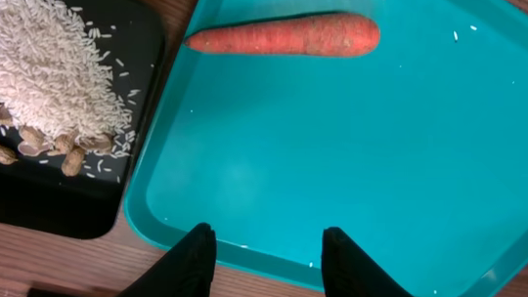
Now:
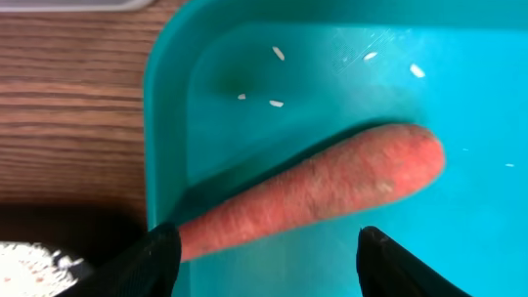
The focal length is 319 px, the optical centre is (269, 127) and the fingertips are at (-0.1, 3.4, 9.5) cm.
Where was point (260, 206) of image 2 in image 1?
[275, 31]
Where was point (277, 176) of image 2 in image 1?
[289, 18]
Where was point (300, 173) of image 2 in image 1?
[304, 21]
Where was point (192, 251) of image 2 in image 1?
[220, 45]
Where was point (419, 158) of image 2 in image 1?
[368, 36]
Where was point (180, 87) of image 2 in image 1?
out of view
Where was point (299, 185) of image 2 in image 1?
[303, 26]
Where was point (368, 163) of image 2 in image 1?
[344, 27]
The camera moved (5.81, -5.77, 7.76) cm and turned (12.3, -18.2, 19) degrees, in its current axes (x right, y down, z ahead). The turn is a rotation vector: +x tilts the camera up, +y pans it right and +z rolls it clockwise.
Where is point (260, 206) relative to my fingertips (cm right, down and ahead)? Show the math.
In image 1: (275, 31)
Lens distortion: small
Without the rotation = (275, 31) rotated by (-12.3, 18.2, -19) degrees = (355, 85)
Parallax in y = 85 - 206 = -121 px
Pixels from centre = 85 - 127 = -42 px
Depth = (focal length * move down - pixels from centre * move ahead) / parallax = (319 * (-5.77) - (-42) * 7.76) / (-121) = (-1840.63 - (-325.92)) / (-121) = -1514.71 / (-121) = 12.5 cm
Right of the camera = (x - centre x) * depth / focal length = (260 - 269) * 12.5 / 319 = -0.4 cm
Down from the camera = (y - centre y) * depth / focal length = (206 - 127) * 12.5 / 319 = 3.1 cm
From the fingertips = (right, down, depth) - fingertips = (-0.4, 3.1, 12.5) - (-0.1, 3.4, 9.5) = (-0.3, -0.3, 3.0) cm
If I closed now, would that point be between the fingertips? no
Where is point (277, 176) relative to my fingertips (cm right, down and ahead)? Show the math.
In image 1: (289, 18)
Lens distortion: small
Without the rotation = (289, 18) rotated by (-12.3, 18.2, -19) degrees = (364, 68)
Parallax in y = 68 - 176 = -108 px
Pixels from centre = 68 - 127 = -59 px
Depth = (focal length * move down - pixels from centre * move ahead) / parallax = (319 * (-5.77) - (-59) * 7.76) / (-108) = (-1840.63 - (-457.84)) / (-108) = -1382.79 / (-108) = 12.8 cm
Right of the camera = (x - centre x) * depth / focal length = (277 - 269) * 12.8 / 319 = 0.3 cm
Down from the camera = (y - centre y) * depth / focal length = (176 - 127) * 12.8 / 319 = 2.0 cm
From the fingertips = (right, down, depth) - fingertips = (0.3, 2.0, 12.8) - (-0.1, 3.4, 9.5) = (0.4, -1.4, 3.3) cm
If I closed now, would that point be between the fingertips? no
